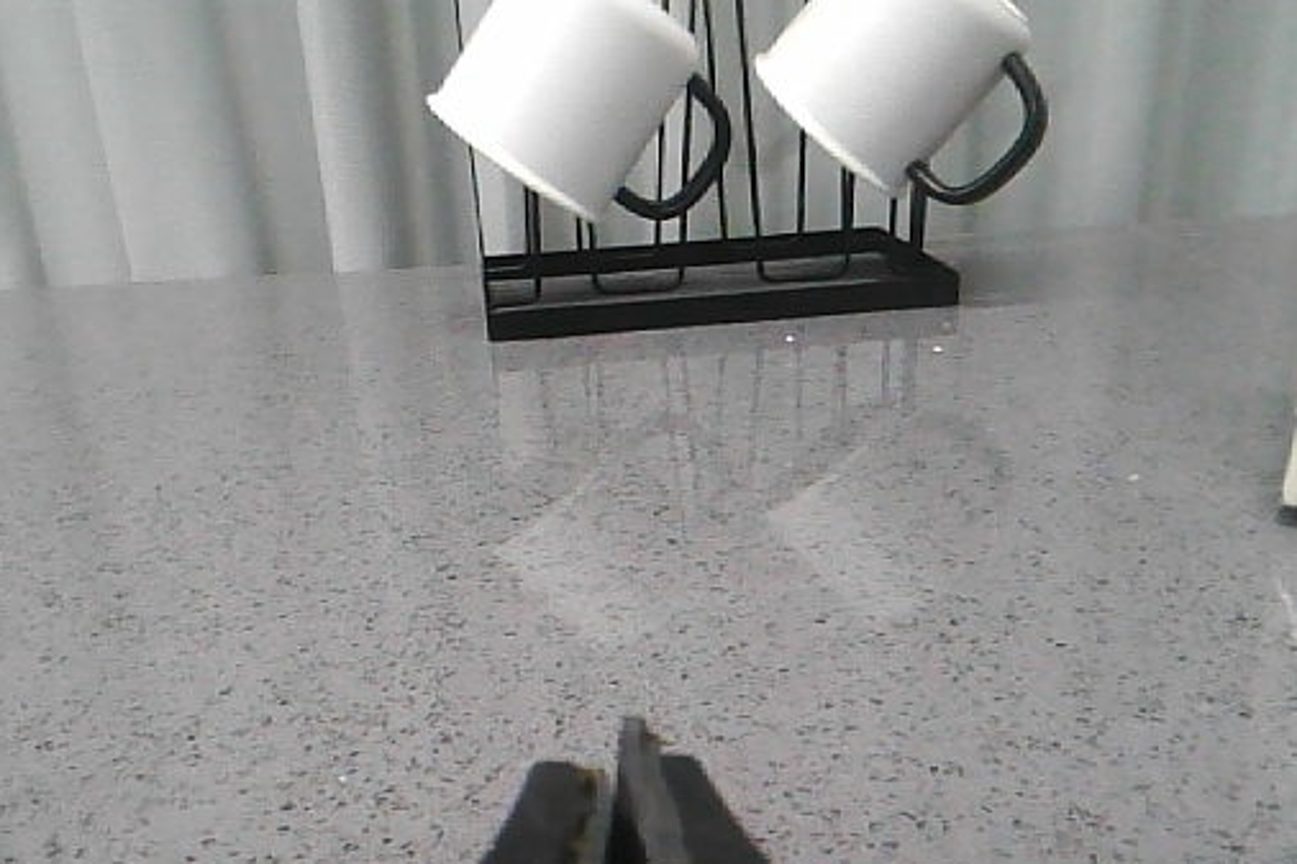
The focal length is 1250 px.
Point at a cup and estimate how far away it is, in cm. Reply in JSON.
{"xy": [880, 75], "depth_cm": 52.8}
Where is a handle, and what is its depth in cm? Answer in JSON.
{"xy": [1024, 149], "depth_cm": 53.9}
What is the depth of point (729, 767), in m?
0.269
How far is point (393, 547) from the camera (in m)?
0.382
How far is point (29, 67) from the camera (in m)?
0.715
